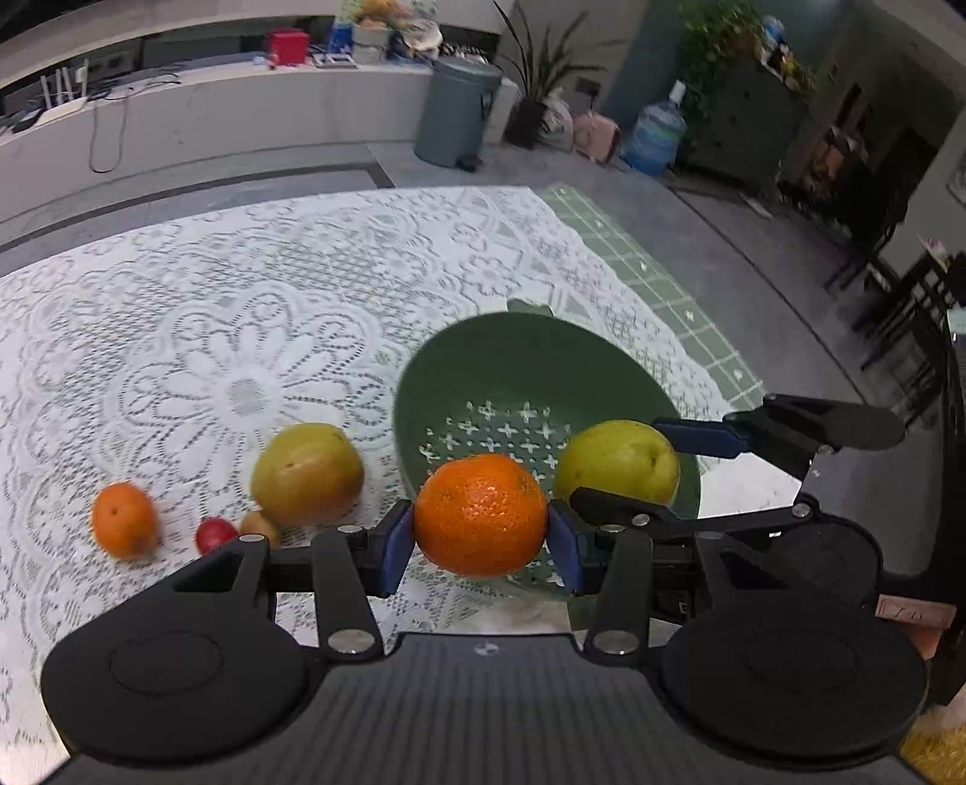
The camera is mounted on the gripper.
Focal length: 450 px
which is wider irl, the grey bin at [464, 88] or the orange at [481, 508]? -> The grey bin.
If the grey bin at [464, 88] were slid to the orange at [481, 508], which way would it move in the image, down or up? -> Down.
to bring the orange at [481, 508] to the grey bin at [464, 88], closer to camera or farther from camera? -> Farther.
